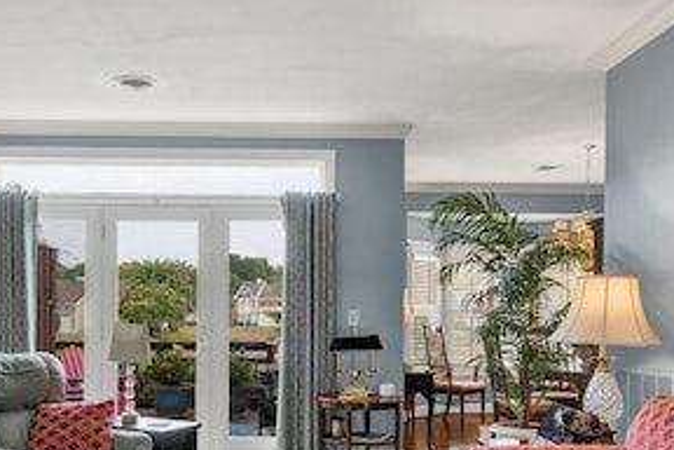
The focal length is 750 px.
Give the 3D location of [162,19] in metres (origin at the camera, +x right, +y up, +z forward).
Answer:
(-0.89, 1.01, 3.84)

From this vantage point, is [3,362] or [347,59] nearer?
[3,362]

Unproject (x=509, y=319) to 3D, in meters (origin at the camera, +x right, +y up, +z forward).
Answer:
(1.11, -0.64, 5.00)

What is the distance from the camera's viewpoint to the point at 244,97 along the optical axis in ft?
16.8

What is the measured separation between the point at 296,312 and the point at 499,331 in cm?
153

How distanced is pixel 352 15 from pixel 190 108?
1885 mm

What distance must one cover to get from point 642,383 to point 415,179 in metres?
4.49

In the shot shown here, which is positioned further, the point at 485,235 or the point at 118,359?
the point at 485,235

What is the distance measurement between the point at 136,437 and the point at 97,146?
278 cm

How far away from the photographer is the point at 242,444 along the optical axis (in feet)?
18.9

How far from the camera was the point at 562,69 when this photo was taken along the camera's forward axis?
477 centimetres

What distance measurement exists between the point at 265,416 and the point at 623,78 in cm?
342

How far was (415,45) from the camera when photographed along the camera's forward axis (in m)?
4.27

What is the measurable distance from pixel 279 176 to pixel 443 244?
59.3 inches

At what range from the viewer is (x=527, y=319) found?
4914 mm

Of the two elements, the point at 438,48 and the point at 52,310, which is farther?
the point at 52,310

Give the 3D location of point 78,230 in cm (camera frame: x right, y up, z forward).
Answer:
(-206, -5, 579)

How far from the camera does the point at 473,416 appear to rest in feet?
28.4

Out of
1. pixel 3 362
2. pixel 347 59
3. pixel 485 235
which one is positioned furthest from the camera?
pixel 485 235

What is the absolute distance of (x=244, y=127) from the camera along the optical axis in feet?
18.9

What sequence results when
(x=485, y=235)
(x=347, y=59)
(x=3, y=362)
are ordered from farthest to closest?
(x=485, y=235)
(x=347, y=59)
(x=3, y=362)

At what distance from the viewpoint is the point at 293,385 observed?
220 inches

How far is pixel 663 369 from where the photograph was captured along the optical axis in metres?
3.78
